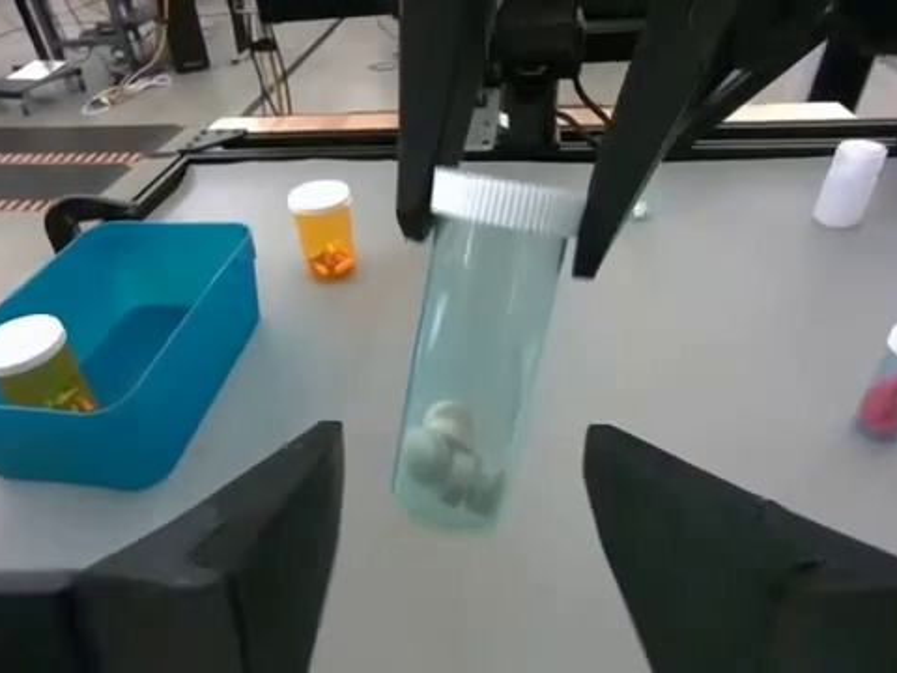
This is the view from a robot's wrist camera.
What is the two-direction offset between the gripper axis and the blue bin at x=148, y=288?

left 20.9 centimetres; down 6.1 centimetres

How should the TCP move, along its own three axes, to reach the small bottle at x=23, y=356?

left 21.3 centimetres; down 5.8 centimetres; forward 19.4 centimetres

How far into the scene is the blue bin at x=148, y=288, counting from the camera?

45.2 centimetres

